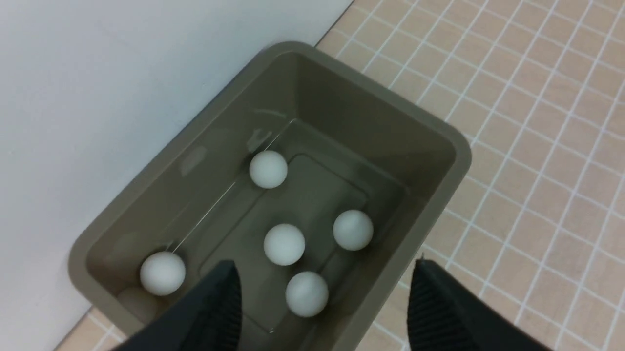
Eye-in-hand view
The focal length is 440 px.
### the depth at pixel (214,336), in inches? Tell me briefly.
3.7 inches from the camera.

### How much distance lies between pixel (247,148) and pixel (506,272), point to point, in inches? Tell me briefly.
11.6 inches

### Give me the range from the camera to pixel (247,148). I need it in inches. Tell me briefly.
Maybe 18.7 inches.

### Say the depth of pixel (23,183). I need it in inches. Tell me briefly.
About 11.3 inches from the camera.

### Pixel (4,92) closer than pixel (506,272)? Return a boolean.
True

### When you look at this photo, can you tell me which of the two, pixel (217,295) or pixel (152,296), is positioned farther away from the camera that took it? Answer in a sentence.
Pixel (152,296) is further.

### What's the distance between pixel (152,296) and pixel (217,295), in inches? Tell me briefly.
Around 13.5 inches, point to point.

